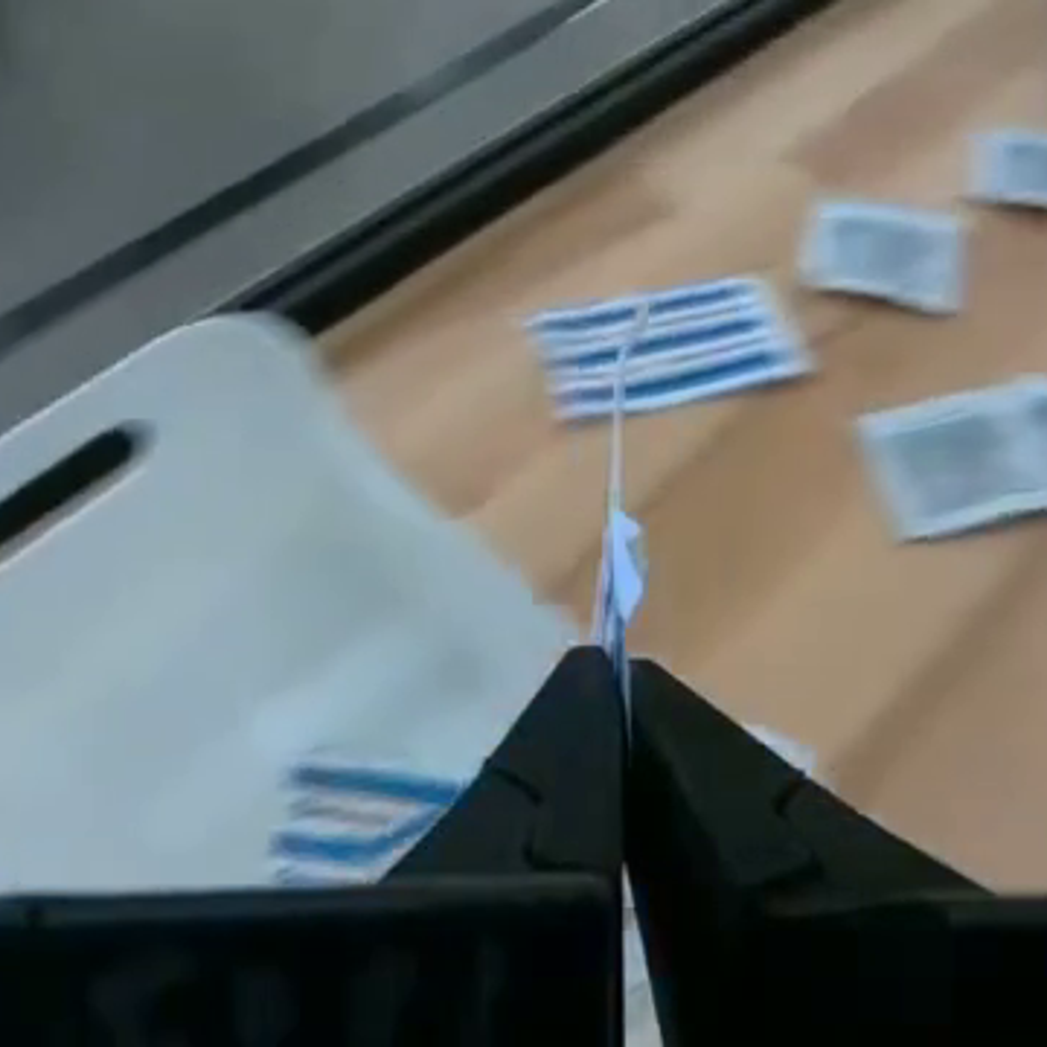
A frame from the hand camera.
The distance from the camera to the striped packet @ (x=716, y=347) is 33.2 centimetres.
